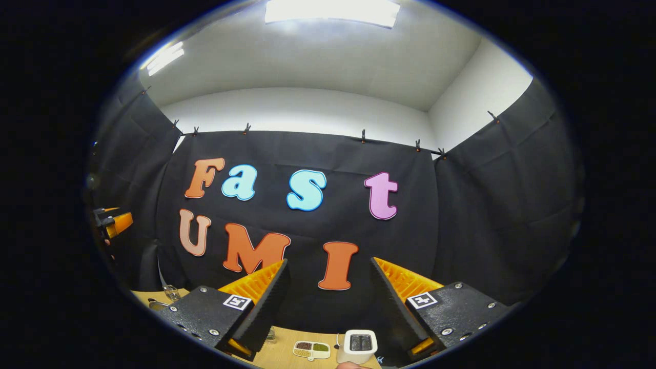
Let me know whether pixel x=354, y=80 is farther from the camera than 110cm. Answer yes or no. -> Yes.
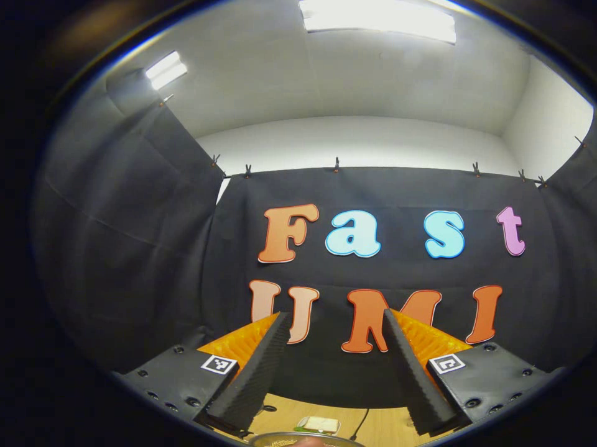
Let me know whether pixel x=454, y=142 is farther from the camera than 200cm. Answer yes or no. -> No.
